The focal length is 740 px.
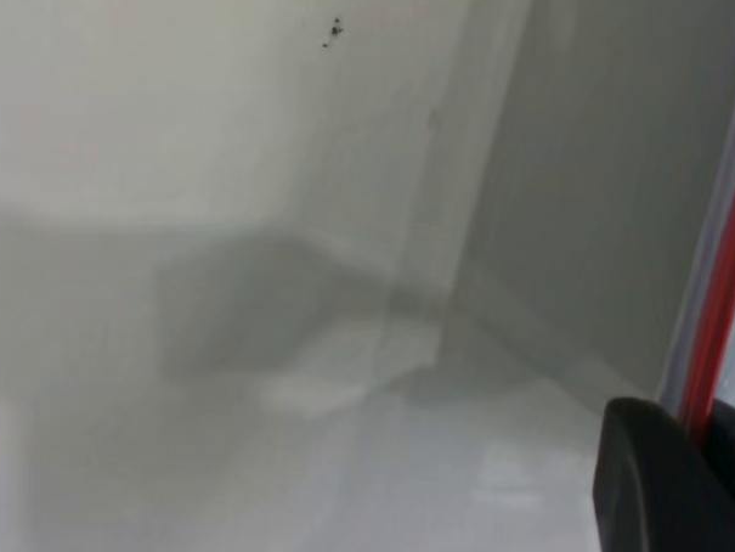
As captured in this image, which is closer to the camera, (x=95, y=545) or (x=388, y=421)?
(x=95, y=545)

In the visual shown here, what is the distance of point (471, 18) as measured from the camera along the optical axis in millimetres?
184

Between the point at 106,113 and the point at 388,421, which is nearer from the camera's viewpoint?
the point at 106,113

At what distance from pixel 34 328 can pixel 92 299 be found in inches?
0.49

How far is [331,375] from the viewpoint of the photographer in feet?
0.571

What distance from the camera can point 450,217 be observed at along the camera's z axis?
184 mm

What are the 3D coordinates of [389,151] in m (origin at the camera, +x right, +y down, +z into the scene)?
(0.005, -0.030, 0.178)

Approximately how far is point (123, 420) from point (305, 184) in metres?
0.065

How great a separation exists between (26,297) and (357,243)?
7.1 cm

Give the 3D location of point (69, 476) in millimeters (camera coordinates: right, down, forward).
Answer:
(-61, 41, 155)

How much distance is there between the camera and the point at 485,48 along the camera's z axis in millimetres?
186

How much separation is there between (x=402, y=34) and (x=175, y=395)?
0.098 meters

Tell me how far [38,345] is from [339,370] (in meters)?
0.064

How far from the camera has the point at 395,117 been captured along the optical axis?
17.8 centimetres

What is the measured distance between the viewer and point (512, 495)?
19.0cm

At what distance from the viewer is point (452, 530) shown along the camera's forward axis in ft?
0.606

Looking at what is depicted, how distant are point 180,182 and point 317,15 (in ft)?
0.164

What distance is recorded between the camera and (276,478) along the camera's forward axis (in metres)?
0.169

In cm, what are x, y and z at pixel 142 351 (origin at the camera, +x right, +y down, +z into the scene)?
(-4.8, 1.6, 16.0)

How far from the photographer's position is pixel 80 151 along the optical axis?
155 millimetres

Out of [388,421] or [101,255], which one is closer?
[101,255]
